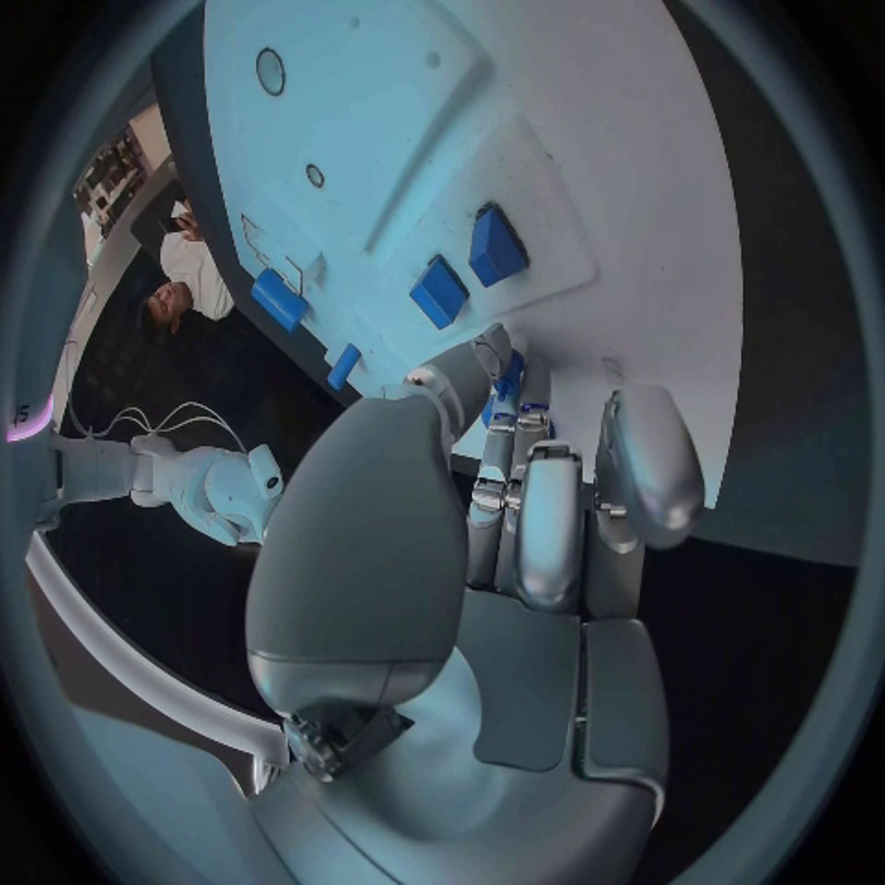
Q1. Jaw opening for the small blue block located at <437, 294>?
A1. Roughly 2.2 cm.

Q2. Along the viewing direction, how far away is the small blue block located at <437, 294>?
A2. Roughly 10.4 cm.

